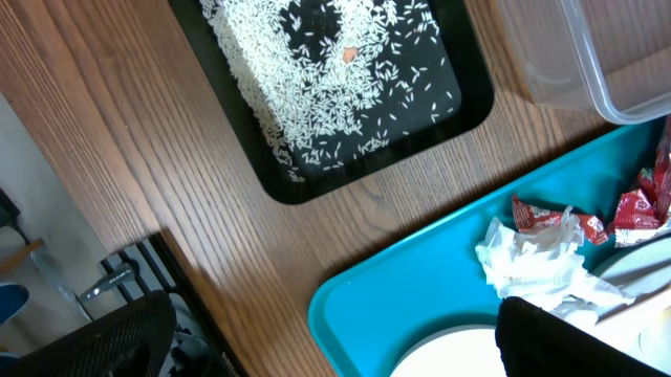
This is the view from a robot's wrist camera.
| more distant: pixel [585, 214] or pixel [33, 205] | Pixel [33, 205]. |
| more distant of pixel [144, 335] / pixel [48, 126] | Pixel [48, 126]. |
| distance from camera to pixel [199, 124] | 0.299 m. |
| range pixel [33, 205] to pixel [342, 235] | 1.495 m. |
| pixel [48, 126] ↔ pixel [82, 213] distance | 0.084 m. |
| pixel [342, 235] depth (from camera) | 0.317 m. |
